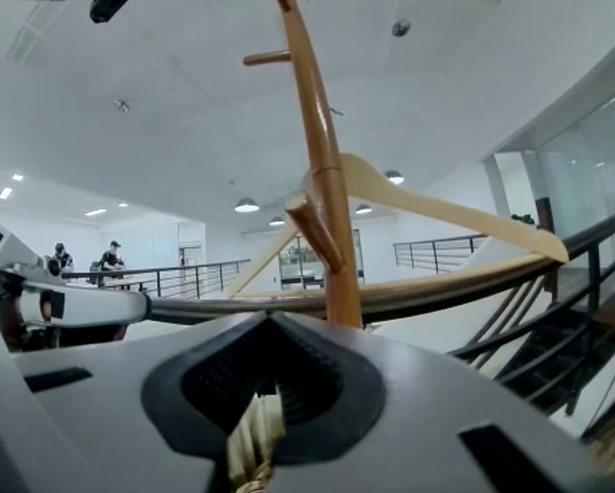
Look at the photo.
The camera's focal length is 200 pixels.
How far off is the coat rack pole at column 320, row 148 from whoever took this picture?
~0.18m.
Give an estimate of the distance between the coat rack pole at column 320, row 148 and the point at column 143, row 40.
~2.92m.
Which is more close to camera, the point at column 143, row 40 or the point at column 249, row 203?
The point at column 143, row 40.
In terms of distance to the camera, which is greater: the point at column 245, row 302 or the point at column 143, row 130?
The point at column 143, row 130.
